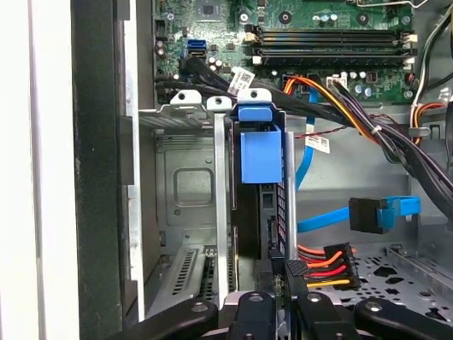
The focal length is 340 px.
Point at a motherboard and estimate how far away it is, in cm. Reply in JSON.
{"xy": [265, 4], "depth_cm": 31.7}
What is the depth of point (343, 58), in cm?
30.4
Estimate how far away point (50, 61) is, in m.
0.317
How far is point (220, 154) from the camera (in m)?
0.175
